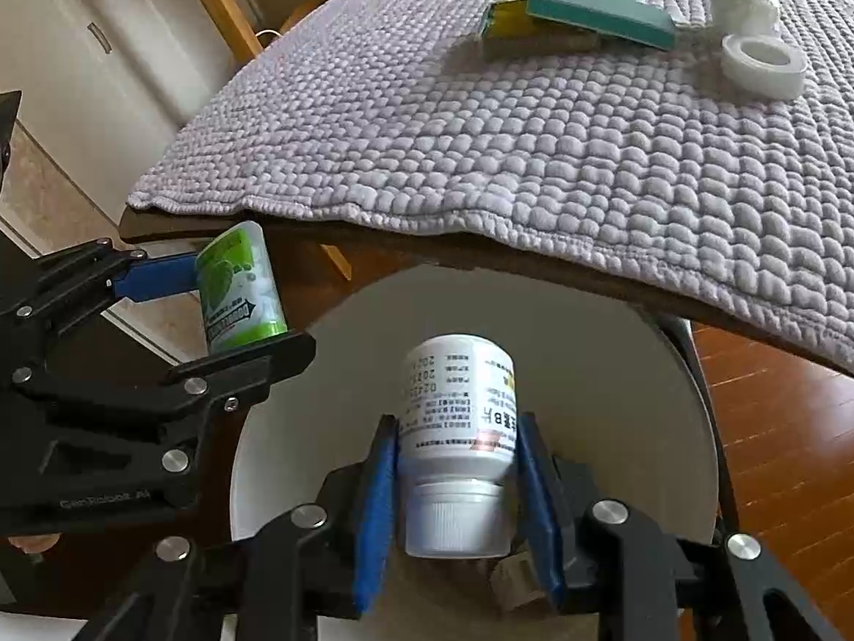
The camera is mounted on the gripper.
Q: If this picture were rotated 180 degrees, would the gum bottle at pixel (239, 288) end up to the right or left of the white pill bottle at pixel (460, 417)?
a. right
b. left
A: a.
Q: Suppose a person claims the gum bottle at pixel (239, 288) is closer to the lens than the white pill bottle at pixel (460, 417). Is that person right or wrong?
a. wrong
b. right
A: a.
Q: If someone pokes the left side of the gum bottle at pixel (239, 288) from the camera's perspective, does it slide farther or closer with respect to the white pill bottle at pixel (460, 417)?
a. farther
b. closer
A: b.
